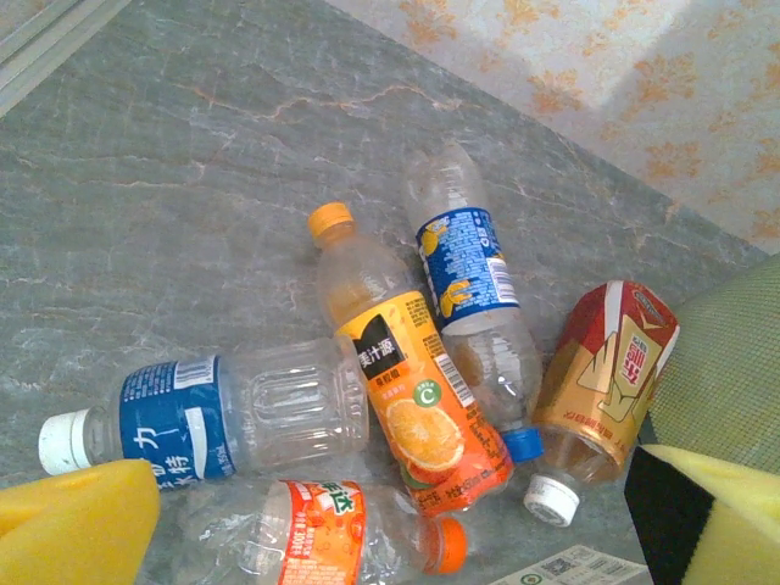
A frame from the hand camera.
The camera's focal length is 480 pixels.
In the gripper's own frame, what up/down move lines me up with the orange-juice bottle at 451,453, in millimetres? For the arm to point straight at the orange-juice bottle at 451,453, its up/down shift in the gripper's frame is 124 mm down.
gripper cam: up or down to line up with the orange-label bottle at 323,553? In the camera picture, the jaws need to travel toward the orange-label bottle at 323,553 by going down.
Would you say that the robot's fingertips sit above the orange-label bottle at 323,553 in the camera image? Yes.
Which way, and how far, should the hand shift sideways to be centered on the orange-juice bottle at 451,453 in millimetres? Taken left-right from the claw, the orange-juice bottle at 451,453 is located 34 mm to the right.
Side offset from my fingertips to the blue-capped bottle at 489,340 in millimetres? The lateral move that lines the hand up with the blue-capped bottle at 489,340 is 64 mm to the right.
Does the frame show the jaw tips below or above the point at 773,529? In the frame, the jaw tips are above the point at 773,529.
